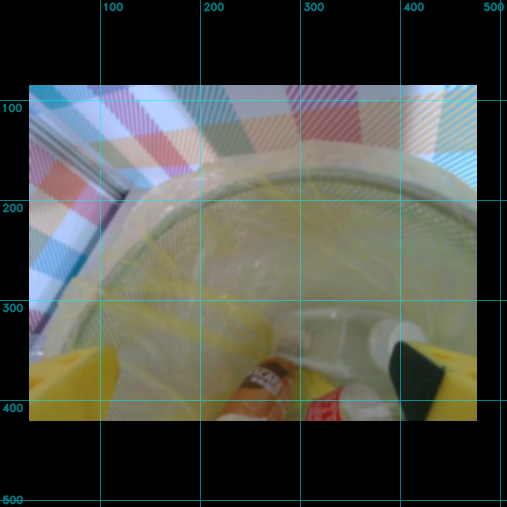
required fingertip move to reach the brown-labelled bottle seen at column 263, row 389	Right 1cm, down 18cm, forward 13cm.
